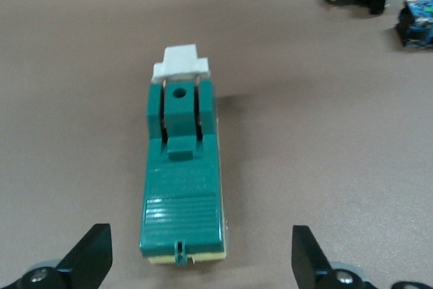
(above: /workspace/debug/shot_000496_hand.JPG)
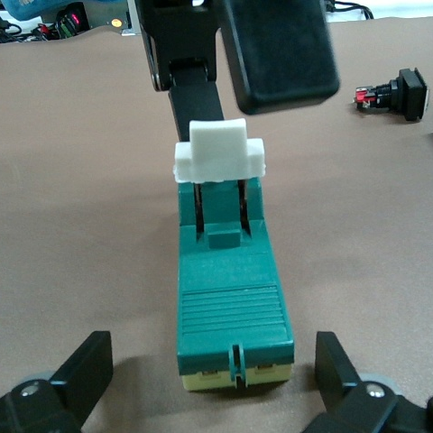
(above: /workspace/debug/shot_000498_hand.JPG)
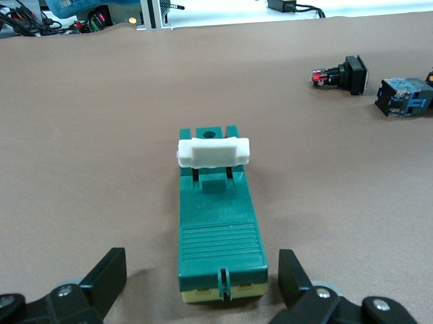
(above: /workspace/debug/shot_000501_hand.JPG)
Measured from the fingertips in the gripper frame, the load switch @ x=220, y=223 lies 1.2 centimetres to the right, 3.2 centimetres up and 1.7 centimetres back.
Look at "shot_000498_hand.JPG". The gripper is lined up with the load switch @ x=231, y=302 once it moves 0.9 centimetres to the right and 3.1 centimetres up.
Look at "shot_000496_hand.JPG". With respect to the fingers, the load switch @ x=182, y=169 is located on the left.
